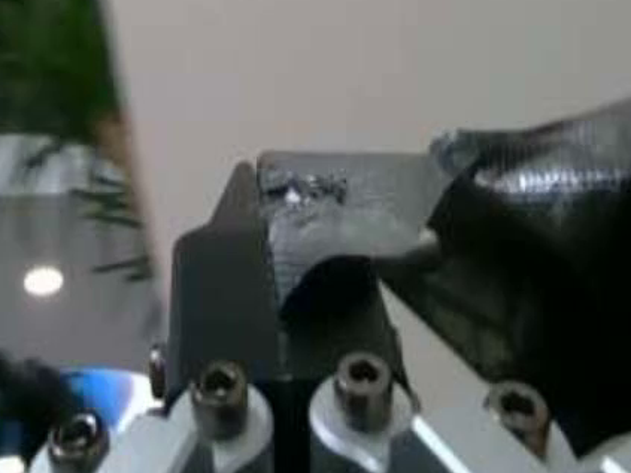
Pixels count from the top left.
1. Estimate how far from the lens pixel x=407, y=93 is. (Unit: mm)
Its depth is about 423 millimetres.
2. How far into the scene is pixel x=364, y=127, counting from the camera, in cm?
Looks like 46.3 centimetres.
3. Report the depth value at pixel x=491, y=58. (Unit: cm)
Around 36.2 centimetres.
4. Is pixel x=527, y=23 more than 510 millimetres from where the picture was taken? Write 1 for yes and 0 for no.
0
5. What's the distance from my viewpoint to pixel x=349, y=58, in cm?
Roughly 47.1 centimetres.
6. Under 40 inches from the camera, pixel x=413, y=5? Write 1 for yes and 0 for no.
1
